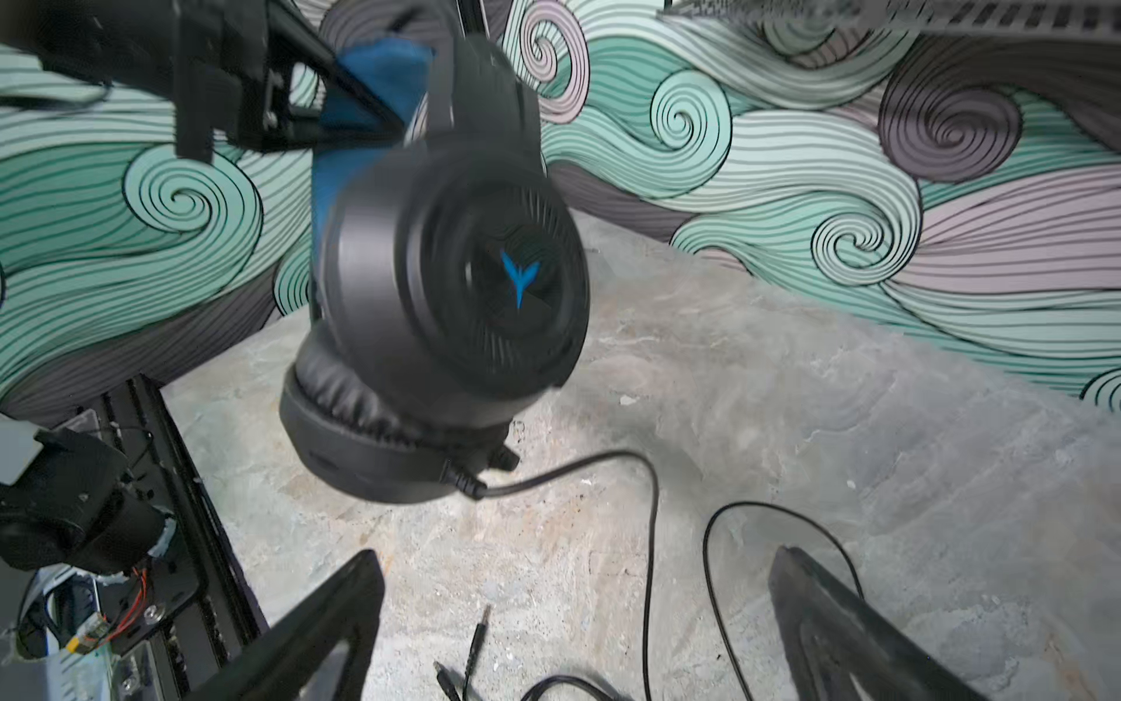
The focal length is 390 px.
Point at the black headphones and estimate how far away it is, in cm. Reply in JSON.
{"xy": [449, 332], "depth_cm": 11.7}
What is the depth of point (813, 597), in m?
0.08
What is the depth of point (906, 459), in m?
0.42
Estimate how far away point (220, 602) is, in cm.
38.3
